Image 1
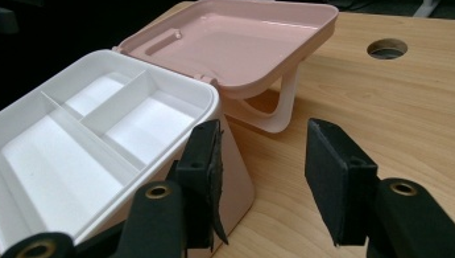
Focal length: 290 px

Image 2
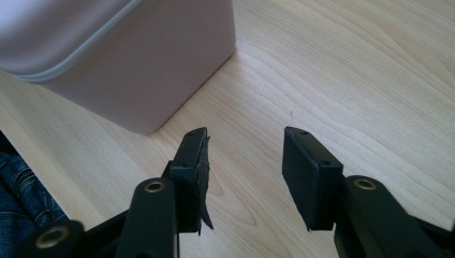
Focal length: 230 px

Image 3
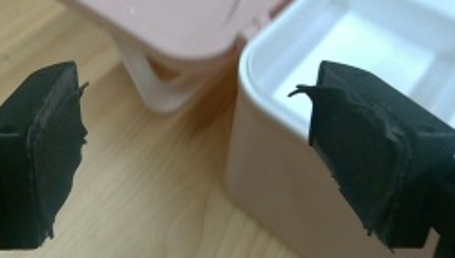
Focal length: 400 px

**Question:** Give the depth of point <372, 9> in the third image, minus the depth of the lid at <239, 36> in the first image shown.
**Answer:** -0.103 m

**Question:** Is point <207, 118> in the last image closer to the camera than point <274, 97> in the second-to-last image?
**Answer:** no

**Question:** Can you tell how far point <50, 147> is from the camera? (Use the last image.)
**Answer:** about 0.079 m

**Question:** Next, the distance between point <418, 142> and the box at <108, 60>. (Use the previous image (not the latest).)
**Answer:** about 0.261 m

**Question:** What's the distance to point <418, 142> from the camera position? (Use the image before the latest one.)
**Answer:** about 0.211 m

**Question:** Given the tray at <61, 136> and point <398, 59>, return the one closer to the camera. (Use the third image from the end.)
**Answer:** the tray at <61, 136>

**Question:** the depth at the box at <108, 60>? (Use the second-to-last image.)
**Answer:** about 0.136 m

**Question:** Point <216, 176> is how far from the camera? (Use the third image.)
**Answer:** about 0.293 m

